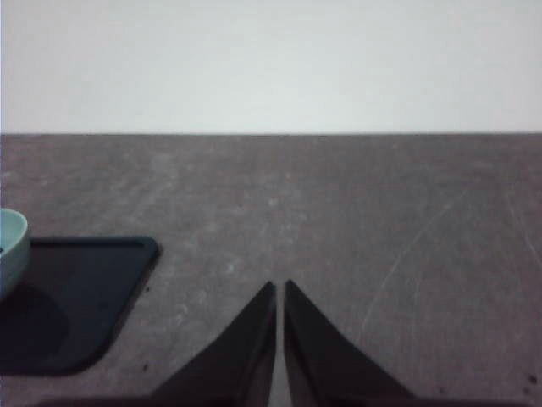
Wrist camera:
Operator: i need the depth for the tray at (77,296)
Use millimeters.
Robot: 326 millimeters.
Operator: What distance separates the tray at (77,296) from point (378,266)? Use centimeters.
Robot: Around 26.5 centimeters, point to point.
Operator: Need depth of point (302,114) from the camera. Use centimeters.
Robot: Somewhere near 68.5 centimeters.
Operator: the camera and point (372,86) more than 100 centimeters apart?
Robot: no
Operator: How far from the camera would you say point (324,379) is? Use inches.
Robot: Approximately 2.8 inches.
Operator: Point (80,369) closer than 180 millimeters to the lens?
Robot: no
